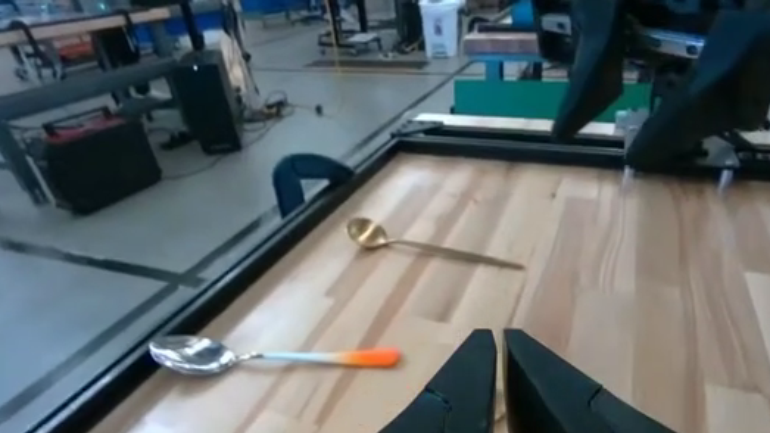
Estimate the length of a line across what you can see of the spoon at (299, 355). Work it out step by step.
Actual size ≈ 16.7 cm
Opposite edges: (152, 355), (399, 355)
Apparent size = 399 - 152 = 247 px
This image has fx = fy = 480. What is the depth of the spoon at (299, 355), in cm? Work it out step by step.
Distance from the camera = focal length · actual size / apparent size = 480 · 16.7 / 247 = 32.5 cm
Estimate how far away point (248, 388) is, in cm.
32.1
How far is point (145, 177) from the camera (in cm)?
283.3
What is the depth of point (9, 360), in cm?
163.8
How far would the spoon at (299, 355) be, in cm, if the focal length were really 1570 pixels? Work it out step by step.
Distance from the camera = focal length · actual size / apparent size = 1570 · 16.7 / 247 = 106.1 cm
